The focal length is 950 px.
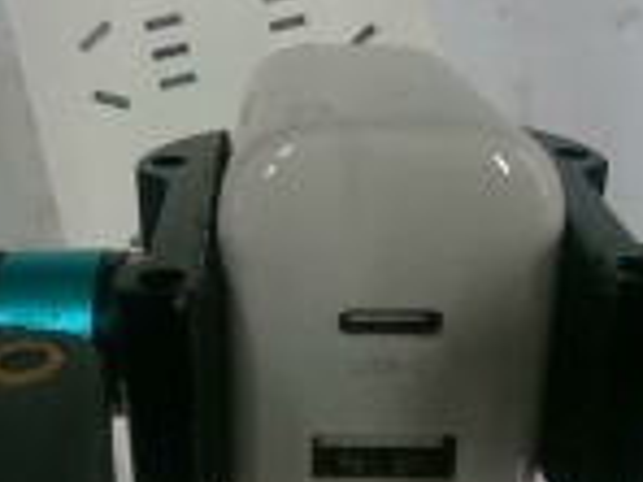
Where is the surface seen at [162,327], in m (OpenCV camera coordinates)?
(-0.013, 0.007, 0.078)

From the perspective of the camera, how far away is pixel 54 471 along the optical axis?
0.060 meters

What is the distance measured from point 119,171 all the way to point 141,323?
0.396ft

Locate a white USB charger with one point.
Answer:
[375, 332]

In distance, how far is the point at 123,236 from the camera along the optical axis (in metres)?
0.193

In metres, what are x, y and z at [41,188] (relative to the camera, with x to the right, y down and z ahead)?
(-0.066, -0.012, 0.221)

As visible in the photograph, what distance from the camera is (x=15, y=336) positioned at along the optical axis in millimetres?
75

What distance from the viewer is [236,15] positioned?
7.80 inches

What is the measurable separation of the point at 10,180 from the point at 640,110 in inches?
6.06

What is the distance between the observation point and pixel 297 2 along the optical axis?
200 millimetres

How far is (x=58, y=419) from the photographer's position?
0.065 m

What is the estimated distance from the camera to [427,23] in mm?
202

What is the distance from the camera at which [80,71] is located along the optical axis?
19.4cm

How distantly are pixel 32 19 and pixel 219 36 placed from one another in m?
0.039

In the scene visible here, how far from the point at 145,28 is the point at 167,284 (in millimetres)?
128
